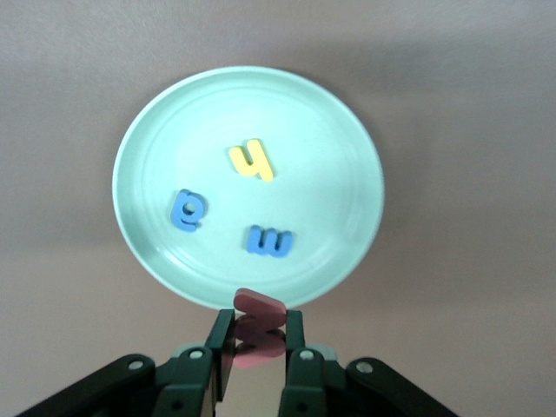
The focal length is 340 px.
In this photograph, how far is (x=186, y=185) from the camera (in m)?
0.267

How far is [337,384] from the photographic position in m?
0.110

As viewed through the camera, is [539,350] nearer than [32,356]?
No

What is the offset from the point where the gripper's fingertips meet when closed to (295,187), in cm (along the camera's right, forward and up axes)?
(2.2, 10.8, 8.2)

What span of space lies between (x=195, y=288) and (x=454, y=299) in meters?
0.257

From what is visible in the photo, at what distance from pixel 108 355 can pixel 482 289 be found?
39.1 cm

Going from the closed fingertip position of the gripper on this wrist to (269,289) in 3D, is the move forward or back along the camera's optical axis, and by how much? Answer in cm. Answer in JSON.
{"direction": "forward", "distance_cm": 14.0}

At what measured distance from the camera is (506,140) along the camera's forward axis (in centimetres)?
26.9

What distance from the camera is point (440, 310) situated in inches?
13.67

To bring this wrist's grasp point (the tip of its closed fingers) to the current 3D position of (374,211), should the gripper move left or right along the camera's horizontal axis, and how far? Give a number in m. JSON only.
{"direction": "right", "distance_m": 0.083}

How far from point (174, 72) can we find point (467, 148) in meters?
0.233

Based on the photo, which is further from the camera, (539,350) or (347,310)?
(539,350)

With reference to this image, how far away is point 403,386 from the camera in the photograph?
10.0 centimetres

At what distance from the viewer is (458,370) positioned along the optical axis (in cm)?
39.1

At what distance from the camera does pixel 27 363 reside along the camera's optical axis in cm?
34.7

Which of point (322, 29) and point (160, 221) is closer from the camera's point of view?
point (322, 29)

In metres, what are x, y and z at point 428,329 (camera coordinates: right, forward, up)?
(0.159, 0.359, -0.126)

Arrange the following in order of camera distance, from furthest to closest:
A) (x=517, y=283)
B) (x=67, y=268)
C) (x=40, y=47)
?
(x=517, y=283) → (x=67, y=268) → (x=40, y=47)

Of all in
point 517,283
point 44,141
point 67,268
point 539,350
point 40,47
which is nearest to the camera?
point 40,47

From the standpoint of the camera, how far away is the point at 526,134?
268mm

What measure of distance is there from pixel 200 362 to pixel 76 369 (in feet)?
1.069

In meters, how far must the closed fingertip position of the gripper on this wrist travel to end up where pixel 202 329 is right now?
0.197

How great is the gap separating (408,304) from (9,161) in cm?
37.1

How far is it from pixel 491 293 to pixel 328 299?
0.168m

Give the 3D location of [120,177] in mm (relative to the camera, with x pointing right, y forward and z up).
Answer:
(-114, 239, 25)

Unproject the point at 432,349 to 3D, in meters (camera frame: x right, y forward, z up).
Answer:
(0.169, 0.373, -0.153)

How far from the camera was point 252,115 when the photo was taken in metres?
0.245
